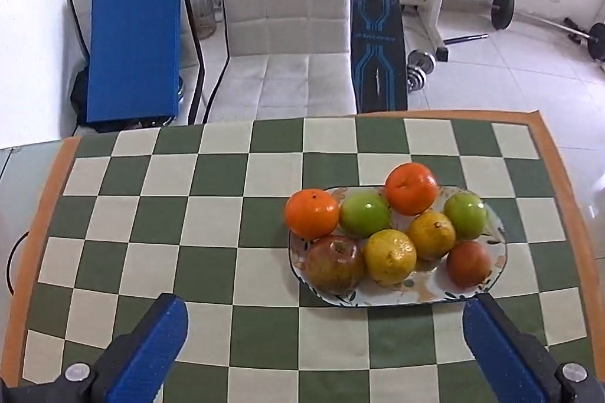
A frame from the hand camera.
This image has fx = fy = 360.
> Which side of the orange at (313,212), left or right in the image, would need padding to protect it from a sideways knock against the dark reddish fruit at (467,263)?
Right.
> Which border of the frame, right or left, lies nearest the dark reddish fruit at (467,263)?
Right.
